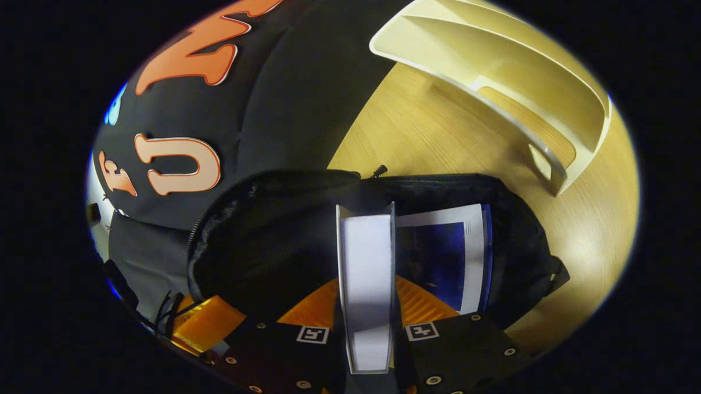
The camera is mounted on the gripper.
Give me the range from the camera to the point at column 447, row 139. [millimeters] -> 255 mm.
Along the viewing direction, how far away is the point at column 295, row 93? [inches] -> 14.7 in.
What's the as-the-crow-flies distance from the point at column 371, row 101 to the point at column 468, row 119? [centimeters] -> 31.5 cm.
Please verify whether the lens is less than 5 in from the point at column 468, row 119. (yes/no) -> No.
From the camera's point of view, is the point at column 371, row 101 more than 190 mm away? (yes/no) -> Yes.
